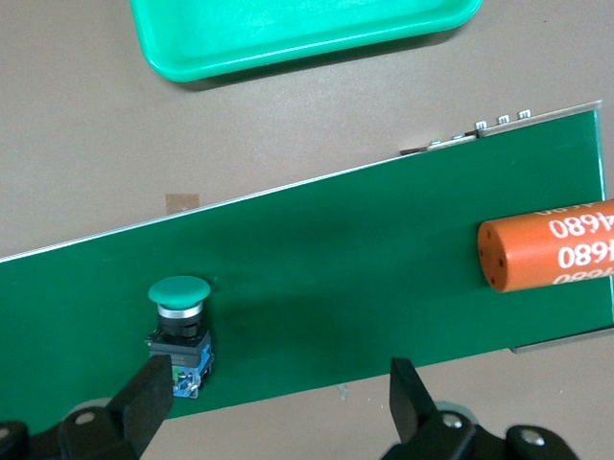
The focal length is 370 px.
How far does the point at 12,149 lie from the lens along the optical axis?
315mm

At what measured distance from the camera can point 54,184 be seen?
0.32 m

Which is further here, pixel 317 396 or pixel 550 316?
pixel 317 396

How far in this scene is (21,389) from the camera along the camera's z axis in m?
0.28

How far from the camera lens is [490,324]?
0.26m

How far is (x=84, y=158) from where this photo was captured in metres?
0.32

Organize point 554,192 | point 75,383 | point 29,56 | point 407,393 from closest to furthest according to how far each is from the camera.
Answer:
point 407,393 < point 554,192 < point 75,383 < point 29,56

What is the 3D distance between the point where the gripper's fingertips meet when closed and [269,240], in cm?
10.5

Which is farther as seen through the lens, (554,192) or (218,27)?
(218,27)

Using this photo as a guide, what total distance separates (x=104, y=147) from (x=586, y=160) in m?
0.36

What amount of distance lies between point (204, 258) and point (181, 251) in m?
0.02

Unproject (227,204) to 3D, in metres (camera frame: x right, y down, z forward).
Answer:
(-0.055, -0.018, 0.249)

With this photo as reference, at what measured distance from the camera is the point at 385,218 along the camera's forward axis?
9.74 inches

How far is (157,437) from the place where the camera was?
36.7 cm

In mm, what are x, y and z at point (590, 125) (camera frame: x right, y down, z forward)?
(180, -68, 235)

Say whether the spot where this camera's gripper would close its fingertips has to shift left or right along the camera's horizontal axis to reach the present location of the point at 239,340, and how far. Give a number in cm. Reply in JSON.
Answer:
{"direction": "left", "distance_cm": 3.9}

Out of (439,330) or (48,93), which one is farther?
(48,93)

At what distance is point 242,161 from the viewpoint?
0.31 meters

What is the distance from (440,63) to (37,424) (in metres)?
0.42

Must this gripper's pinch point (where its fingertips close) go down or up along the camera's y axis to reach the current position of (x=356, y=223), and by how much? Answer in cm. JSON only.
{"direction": "up", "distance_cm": 6.5}

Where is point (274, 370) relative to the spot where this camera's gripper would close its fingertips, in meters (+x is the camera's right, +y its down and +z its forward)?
(-0.014, 0.041, 0.104)

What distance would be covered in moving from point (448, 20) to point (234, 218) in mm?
206

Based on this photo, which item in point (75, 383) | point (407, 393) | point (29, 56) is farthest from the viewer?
point (29, 56)

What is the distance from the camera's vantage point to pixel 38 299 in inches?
10.55

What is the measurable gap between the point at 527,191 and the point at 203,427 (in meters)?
0.35

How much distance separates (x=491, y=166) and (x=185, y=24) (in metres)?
0.25

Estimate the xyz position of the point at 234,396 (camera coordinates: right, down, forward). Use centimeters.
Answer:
(-5.5, 12.1, 27.2)
